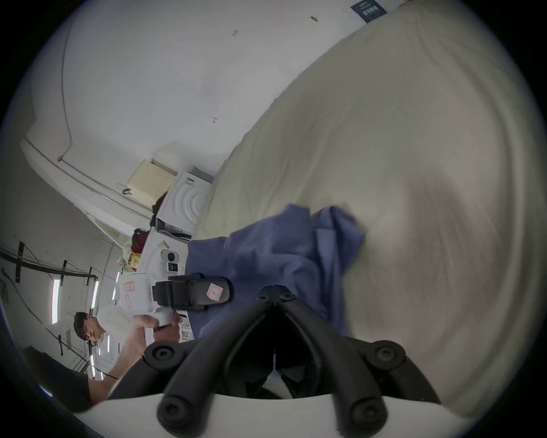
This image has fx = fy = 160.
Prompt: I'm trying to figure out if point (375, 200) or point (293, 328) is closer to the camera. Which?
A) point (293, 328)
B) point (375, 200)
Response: A

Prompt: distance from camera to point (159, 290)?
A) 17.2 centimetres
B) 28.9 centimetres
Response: A

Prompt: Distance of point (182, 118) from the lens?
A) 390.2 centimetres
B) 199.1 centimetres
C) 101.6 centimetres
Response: C

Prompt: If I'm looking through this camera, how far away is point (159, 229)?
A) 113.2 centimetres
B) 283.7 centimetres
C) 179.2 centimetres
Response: A

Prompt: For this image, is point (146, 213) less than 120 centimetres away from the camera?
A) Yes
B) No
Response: B

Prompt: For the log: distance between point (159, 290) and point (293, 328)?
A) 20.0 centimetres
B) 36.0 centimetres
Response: A

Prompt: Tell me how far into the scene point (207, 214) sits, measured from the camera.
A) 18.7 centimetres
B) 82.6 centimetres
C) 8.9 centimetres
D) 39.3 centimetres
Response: B

